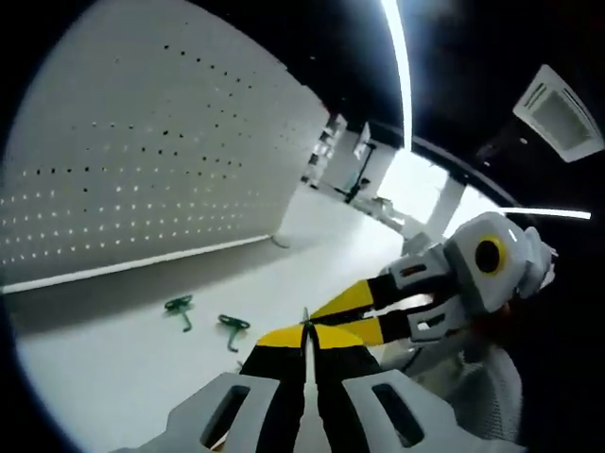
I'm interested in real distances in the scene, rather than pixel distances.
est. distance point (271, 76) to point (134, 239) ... 1 foot
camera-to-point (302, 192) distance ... 5 feet
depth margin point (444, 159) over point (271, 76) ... 13 feet
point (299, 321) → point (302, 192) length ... 4 feet
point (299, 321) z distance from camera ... 1 foot
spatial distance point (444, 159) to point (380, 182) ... 6 feet
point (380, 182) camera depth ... 16 feet
